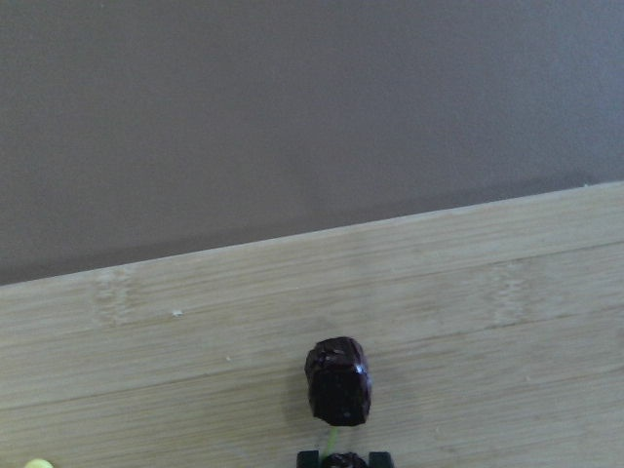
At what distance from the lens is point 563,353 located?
0.16m

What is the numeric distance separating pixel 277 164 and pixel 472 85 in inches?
3.13

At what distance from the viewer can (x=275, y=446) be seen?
0.16 meters

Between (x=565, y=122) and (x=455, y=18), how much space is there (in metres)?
0.06

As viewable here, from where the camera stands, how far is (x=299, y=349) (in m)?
0.16

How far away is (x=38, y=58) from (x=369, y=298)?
5.87 inches

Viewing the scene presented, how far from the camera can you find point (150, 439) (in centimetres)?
15.6

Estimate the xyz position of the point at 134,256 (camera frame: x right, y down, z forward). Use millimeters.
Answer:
(-67, 8, 170)

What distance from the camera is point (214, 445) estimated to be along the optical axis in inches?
6.18

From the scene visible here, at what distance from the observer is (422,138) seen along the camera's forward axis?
172mm

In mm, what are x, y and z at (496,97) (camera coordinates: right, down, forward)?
(70, -53, 172)

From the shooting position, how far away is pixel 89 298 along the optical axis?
0.506ft

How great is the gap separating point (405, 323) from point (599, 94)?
0.12 metres

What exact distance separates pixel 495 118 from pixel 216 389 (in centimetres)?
14.3

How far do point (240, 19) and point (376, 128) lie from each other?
65mm

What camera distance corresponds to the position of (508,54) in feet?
0.56

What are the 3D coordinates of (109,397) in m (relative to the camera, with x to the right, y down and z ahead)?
(-0.069, 0.055, 0.155)

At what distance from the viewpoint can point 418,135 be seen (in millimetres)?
172
